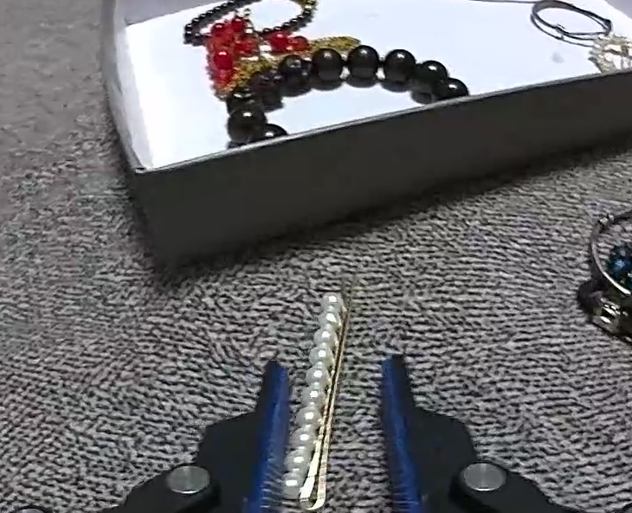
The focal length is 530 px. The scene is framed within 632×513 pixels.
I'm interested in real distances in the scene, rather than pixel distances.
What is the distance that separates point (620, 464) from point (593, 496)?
11 millimetres

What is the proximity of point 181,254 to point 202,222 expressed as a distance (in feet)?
0.043

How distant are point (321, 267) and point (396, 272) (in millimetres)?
21

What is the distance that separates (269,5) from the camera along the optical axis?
26.0 centimetres

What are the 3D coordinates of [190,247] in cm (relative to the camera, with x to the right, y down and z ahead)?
(-3.4, -0.2, 14.2)

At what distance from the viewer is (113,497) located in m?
0.102

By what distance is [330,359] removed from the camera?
12.6cm

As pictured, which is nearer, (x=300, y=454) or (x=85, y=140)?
(x=300, y=454)

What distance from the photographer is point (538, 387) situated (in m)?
0.118

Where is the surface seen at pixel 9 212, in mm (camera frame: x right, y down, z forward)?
(-109, -15, 167)

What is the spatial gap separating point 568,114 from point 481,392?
97 millimetres

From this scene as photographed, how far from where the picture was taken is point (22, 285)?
0.146m

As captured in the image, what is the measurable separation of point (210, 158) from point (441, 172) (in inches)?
2.76

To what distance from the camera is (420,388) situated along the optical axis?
12.0 centimetres

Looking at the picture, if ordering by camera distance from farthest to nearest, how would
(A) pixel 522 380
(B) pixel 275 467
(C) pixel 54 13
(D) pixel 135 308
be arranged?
(C) pixel 54 13, (D) pixel 135 308, (A) pixel 522 380, (B) pixel 275 467

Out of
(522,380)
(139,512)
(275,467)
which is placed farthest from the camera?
(522,380)

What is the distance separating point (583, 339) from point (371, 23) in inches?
7.37

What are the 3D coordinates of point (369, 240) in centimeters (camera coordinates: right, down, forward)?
(1.5, -0.5, 15.1)

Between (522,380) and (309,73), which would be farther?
(309,73)

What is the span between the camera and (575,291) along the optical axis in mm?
137

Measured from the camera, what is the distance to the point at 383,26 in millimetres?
243

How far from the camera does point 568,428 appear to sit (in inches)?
4.31

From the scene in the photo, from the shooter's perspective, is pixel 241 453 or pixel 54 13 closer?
pixel 241 453
